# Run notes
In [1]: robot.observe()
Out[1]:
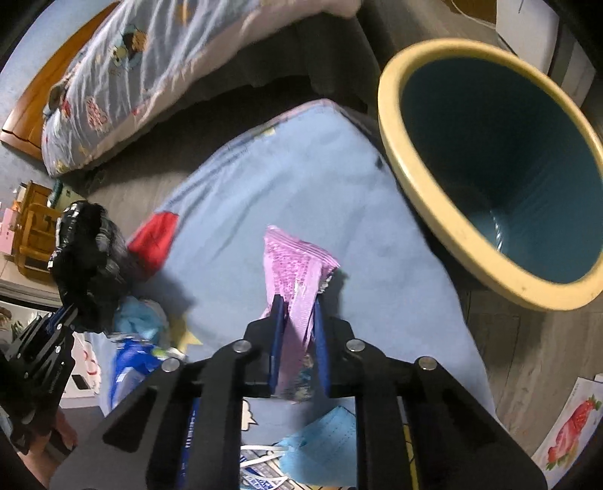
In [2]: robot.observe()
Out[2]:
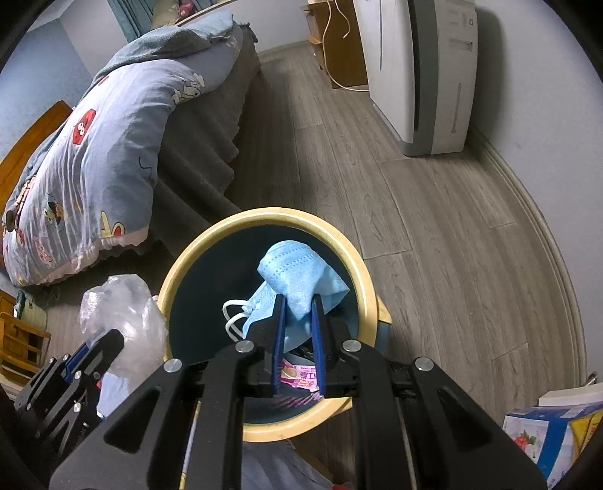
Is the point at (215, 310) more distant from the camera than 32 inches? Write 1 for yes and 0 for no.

0

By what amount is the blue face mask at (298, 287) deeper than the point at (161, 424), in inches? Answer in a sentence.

The difference in camera distance, the blue face mask at (298, 287) minus the point at (161, 424), is 3.1 inches.

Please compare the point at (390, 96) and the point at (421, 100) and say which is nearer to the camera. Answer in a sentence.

Weighing the point at (390, 96) against the point at (421, 100) for camera distance, the nearer is the point at (421, 100).

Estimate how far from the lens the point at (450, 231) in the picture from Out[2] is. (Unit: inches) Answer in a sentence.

The distance from the camera to the point at (450, 231) in the picture from Out[2] is 18.5 inches.

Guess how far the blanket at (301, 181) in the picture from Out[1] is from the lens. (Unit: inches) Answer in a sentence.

The distance between the lens and the blanket at (301, 181) in the picture from Out[1] is 6.6 inches.

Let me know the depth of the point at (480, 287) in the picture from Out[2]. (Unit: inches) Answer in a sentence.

The distance between the lens and the point at (480, 287) in the picture from Out[2] is 15.3 inches.

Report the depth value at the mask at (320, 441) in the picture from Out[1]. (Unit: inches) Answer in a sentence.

In camera coordinates, the mask at (320, 441) in the picture from Out[1] has a depth of 3.8 inches.

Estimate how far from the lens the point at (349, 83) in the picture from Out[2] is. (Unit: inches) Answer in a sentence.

The point at (349, 83) in the picture from Out[2] is at a depth of 37.1 inches.

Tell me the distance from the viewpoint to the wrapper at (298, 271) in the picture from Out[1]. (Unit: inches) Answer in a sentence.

Seen from the camera, the wrapper at (298, 271) in the picture from Out[1] lies at a depth of 5.0 inches.

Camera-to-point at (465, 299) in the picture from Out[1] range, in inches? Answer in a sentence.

Looking through the camera, the point at (465, 299) in the picture from Out[1] is about 11.6 inches away.

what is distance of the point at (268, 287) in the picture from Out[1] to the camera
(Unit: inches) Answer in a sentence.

From the lens, the point at (268, 287) in the picture from Out[1] is about 5.2 inches away.

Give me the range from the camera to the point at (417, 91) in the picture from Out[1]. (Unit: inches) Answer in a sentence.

The depth at the point at (417, 91) in the picture from Out[1] is 6.1 inches.

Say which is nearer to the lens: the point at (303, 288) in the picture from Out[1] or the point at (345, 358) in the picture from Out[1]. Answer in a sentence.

Checking the point at (303, 288) in the picture from Out[1] against the point at (345, 358) in the picture from Out[1], the one with less depth is the point at (345, 358) in the picture from Out[1].

